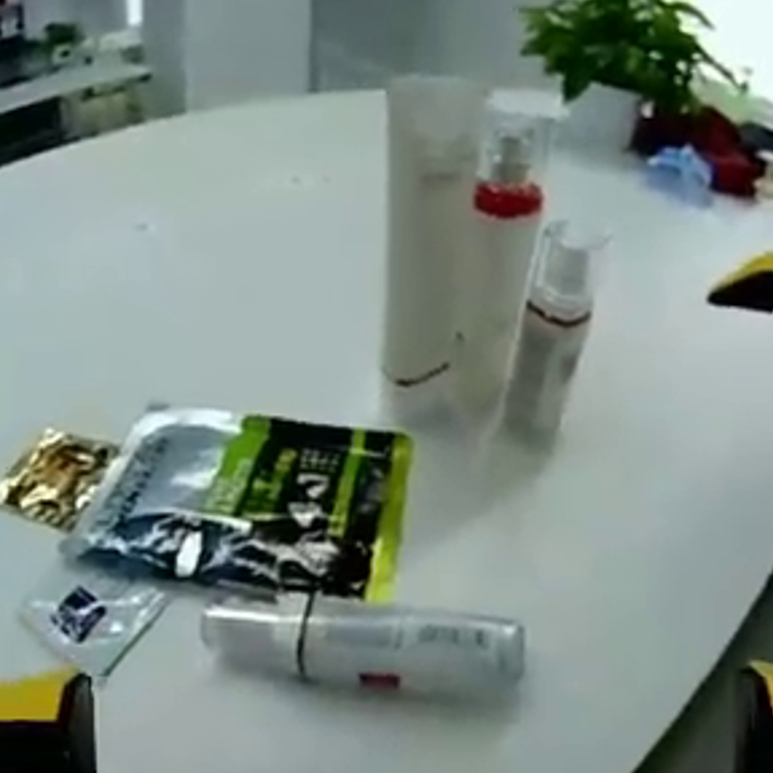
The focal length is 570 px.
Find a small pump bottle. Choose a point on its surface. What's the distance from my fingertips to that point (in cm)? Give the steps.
Where the fingertips would meet: pixel (387, 654), depth ≈ 12.4 cm
Small pump bottle: pixel (562, 296), depth ≈ 25.8 cm
Ahead = object depth − fingertip depth = 25.8 − 12.4 = 13.4 cm
Right of the fingertips ≈ 8.0 cm
Down from the fingertips ≈ -11.7 cm
Total distance = √(ahead² + right² + down²) = √(13.4² + 8.0² + (-11.7)²) = 19.5 cm
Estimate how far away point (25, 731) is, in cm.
6.7
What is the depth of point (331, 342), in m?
0.38
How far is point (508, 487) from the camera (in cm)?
29.5
